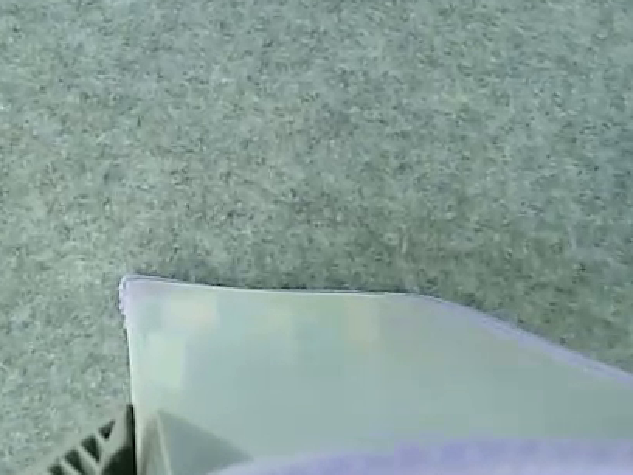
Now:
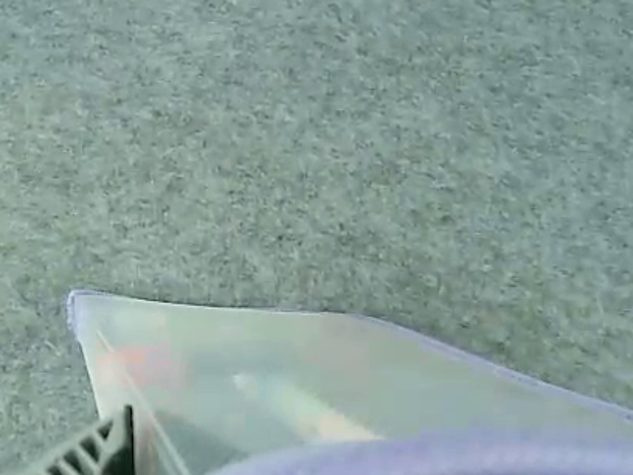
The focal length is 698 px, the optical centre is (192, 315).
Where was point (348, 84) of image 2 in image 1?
[285, 31]
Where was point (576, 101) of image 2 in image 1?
[534, 12]
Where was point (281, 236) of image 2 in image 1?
[231, 213]
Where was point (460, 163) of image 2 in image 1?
[413, 103]
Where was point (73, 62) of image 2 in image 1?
out of view
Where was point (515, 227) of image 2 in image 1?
[478, 165]
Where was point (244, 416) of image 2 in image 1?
[207, 422]
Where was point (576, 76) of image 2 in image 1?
out of view
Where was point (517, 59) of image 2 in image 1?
out of view
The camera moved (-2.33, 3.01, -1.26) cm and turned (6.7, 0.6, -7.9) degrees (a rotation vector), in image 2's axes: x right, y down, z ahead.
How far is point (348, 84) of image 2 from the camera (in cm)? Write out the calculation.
In image 1: (285, 31)
Lens distortion: small
With the camera's turn undone = (285, 31) rotated by (-6.7, -0.6, 7.9) degrees = (305, 136)
Shift in y = 136 − 84 = 52 px
Pixels from centre = 136 − 315 = -179 px
Depth = (focal length × move down − pixels from centre × move ahead) ÷ shift = (698 × 3.01 − (-179) × (-1.26)) ÷ 52 = (2100.98 − 225.54) ÷ 52 = 1875.44 ÷ 52 = 36.1 cm
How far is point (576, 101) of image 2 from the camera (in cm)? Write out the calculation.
In image 1: (534, 12)
Lens distortion: small
With the camera's turn undone = (534, 12) rotated by (-6.7, -0.6, 7.9) degrees = (543, 152)
Shift in y = 152 − 101 = 51 px
Pixels from centre = 152 − 315 = -163 px
Depth = (focal length × move down − pixels from centre × move ahead) ÷ shift = (698 × 3.01 − (-163) × (-1.26)) ÷ 51 = (2100.98 − 205.38) ÷ 51 = 1895.6 ÷ 51 = 37.2 cm
